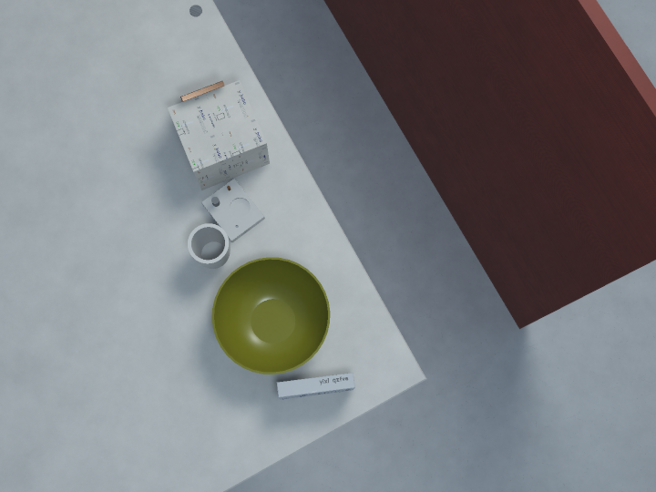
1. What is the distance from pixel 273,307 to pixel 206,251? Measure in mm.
About 128 mm
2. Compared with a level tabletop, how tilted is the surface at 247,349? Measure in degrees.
About 44 deg
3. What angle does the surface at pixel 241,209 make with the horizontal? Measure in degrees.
About 1 deg
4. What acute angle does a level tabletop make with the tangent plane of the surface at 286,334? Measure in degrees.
About 3 deg
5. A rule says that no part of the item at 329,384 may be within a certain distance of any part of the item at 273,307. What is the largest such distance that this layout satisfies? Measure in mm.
About 11 mm
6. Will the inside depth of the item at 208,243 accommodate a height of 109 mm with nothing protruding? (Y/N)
N
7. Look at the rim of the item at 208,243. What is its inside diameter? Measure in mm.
About 46 mm
